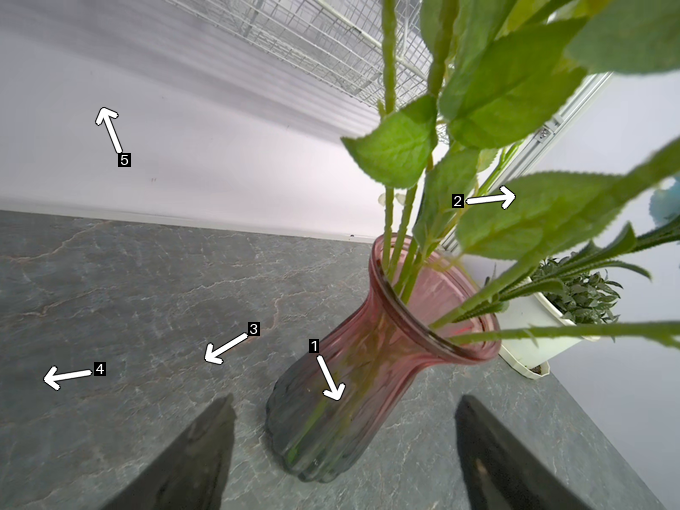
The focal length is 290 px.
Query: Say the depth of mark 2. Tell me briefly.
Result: Around 105 mm.
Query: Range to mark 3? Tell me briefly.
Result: Depth: 300 mm.
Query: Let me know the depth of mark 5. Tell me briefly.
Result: Somewhere near 312 mm.
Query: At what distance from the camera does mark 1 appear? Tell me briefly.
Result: It's 212 mm away.
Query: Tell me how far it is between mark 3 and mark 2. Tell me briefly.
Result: They're about 306 mm apart.
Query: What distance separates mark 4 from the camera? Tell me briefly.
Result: About 227 mm from the camera.
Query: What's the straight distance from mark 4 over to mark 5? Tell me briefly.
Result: Roughly 259 mm.
